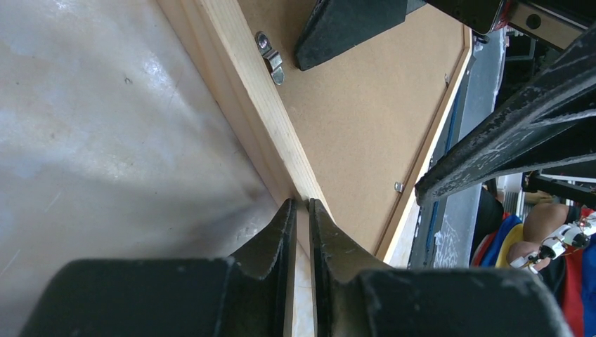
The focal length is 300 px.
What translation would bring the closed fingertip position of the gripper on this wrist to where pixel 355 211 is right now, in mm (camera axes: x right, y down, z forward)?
(38, 12, 72)

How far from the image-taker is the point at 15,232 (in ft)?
0.254

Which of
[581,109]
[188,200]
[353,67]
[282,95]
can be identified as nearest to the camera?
[581,109]

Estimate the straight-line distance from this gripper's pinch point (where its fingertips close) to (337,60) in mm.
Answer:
93

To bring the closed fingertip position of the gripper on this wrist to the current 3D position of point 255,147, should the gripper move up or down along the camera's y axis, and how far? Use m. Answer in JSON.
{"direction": "up", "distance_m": 0.028}

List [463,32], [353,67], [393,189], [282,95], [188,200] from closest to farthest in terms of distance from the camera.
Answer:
[188,200] → [282,95] → [353,67] → [393,189] → [463,32]

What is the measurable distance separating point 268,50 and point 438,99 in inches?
11.76

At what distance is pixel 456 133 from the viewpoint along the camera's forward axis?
50.4 centimetres

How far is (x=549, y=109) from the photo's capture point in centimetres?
8.9

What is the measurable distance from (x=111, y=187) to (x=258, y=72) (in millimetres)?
64

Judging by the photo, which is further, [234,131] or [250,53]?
[234,131]

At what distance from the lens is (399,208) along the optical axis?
0.283 metres

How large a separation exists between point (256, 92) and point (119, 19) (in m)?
0.048

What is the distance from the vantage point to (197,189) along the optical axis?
12.0 cm

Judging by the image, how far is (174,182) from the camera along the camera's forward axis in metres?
0.112

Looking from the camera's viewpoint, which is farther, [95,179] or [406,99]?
[406,99]

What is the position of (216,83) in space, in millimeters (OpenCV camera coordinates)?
(-33, -33, 115)

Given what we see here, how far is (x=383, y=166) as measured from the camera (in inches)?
9.96

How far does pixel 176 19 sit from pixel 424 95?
282 millimetres

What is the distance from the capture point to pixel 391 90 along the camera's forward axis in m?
0.252

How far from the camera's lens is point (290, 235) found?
0.117m

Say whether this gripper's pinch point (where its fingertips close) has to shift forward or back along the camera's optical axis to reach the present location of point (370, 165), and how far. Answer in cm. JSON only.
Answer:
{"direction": "forward", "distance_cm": 8.4}

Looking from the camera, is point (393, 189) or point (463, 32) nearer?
point (393, 189)

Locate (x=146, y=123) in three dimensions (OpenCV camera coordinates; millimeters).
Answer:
(-53, -15, 101)

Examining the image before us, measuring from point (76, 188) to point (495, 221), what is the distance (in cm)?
121.7

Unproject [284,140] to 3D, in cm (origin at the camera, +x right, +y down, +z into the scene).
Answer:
(-0.8, -1.2, 12.9)

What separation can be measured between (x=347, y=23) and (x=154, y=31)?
0.084 meters
